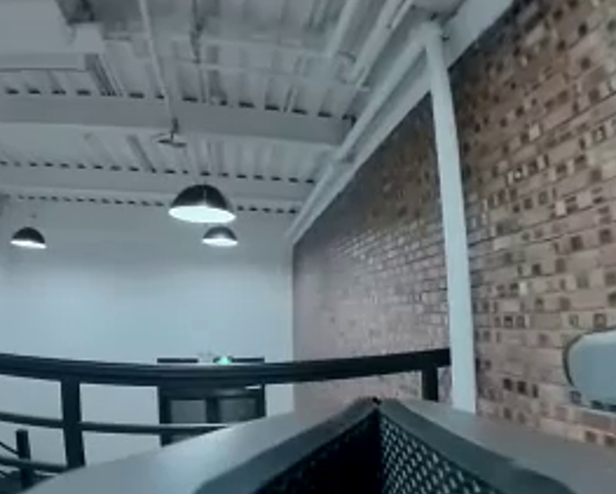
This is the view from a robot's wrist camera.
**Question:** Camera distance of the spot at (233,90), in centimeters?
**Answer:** About 298.8cm

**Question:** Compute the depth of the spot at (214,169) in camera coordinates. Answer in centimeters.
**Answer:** About 486.0cm

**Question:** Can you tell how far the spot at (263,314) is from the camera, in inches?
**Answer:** About 254.2in

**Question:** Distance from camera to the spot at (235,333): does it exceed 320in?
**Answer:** No

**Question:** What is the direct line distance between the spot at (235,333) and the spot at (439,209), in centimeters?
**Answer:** About 525.4cm

